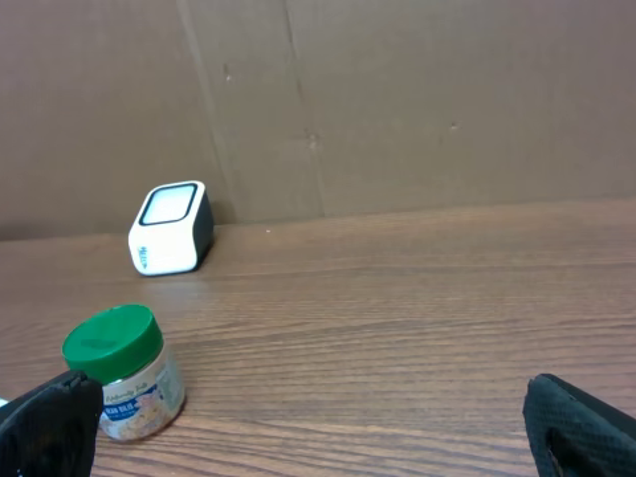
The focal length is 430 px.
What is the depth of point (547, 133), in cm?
54.0
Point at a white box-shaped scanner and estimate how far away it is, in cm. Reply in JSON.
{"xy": [170, 239], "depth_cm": 54.9}
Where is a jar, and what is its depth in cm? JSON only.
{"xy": [114, 346], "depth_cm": 29.9}
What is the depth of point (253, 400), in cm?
34.5
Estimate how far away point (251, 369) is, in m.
0.378
